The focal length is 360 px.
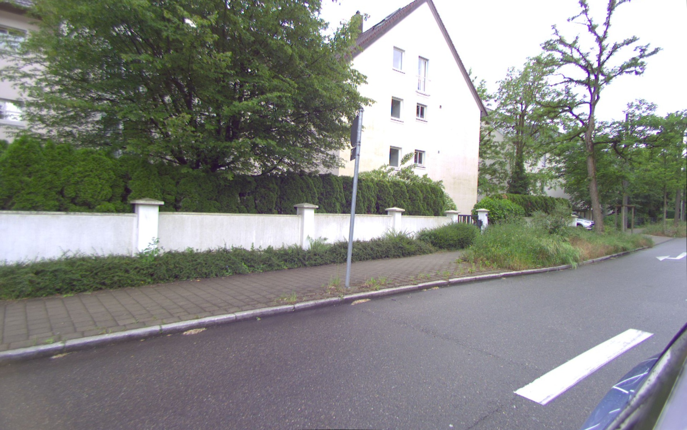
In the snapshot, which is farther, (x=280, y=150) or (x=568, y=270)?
(x=568, y=270)

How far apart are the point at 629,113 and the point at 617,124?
1423 mm

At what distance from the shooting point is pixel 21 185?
19.6 feet

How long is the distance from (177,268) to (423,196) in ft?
32.0

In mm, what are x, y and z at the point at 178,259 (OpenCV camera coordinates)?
(-3111, 902, 6896)

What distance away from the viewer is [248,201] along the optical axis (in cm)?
899

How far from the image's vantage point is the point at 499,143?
102 feet

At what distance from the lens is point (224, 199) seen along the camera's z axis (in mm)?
8488

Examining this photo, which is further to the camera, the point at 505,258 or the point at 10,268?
the point at 505,258

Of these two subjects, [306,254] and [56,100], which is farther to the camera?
[306,254]

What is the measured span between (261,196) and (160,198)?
7.92 ft

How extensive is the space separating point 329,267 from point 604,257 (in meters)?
9.78

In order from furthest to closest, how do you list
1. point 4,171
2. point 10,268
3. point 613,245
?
point 613,245, point 4,171, point 10,268

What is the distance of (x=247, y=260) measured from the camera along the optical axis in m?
8.04

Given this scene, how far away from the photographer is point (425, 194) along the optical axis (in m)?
14.1

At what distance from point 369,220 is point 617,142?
14.2 m

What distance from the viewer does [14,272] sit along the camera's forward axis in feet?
17.8

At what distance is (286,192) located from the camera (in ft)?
31.8

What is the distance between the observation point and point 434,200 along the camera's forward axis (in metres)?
14.3

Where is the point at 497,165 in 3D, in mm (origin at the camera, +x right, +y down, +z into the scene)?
(13554, -3706, 30408)

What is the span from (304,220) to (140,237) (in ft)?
12.9

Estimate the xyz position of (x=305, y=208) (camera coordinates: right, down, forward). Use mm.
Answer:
(-913, -63, 9524)

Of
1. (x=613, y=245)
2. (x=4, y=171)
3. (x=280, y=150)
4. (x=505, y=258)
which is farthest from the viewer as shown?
(x=613, y=245)
